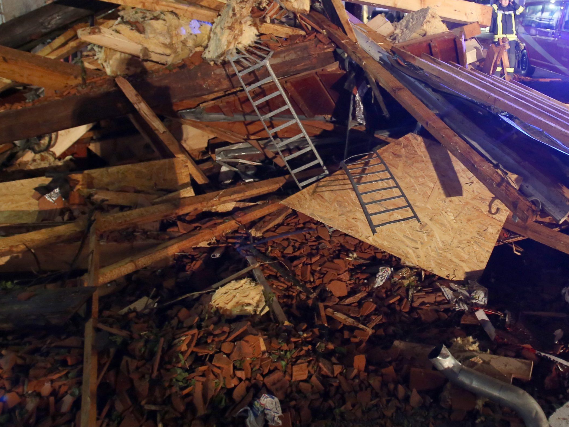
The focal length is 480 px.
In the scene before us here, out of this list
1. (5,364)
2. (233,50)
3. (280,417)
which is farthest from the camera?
(233,50)

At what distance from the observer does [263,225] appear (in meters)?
4.47

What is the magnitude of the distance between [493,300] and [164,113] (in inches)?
157

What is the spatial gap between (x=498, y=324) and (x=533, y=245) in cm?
112

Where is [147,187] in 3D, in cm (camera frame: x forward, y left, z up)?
(502, 126, 29)

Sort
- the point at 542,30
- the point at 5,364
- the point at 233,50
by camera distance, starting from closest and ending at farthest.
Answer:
the point at 5,364
the point at 233,50
the point at 542,30

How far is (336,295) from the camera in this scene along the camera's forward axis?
3701 millimetres

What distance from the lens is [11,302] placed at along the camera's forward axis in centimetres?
396

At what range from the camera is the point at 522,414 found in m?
2.54

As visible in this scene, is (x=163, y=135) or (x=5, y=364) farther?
(x=163, y=135)

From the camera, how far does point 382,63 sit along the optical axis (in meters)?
5.33

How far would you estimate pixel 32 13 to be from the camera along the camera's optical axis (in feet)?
22.7

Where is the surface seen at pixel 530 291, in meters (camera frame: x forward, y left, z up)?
(3.54, -1.94, -0.62)

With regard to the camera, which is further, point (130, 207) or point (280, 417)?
point (130, 207)

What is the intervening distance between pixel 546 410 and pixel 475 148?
202cm

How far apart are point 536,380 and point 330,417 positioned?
1262mm

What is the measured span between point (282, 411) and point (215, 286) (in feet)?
4.03

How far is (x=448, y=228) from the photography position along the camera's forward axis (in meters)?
3.78

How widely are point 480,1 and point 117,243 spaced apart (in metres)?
44.6

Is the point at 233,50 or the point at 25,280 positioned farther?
the point at 233,50

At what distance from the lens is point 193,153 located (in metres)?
5.67

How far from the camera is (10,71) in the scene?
545 cm

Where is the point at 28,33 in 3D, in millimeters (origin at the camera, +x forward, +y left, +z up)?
(6855, 3243, 2403)
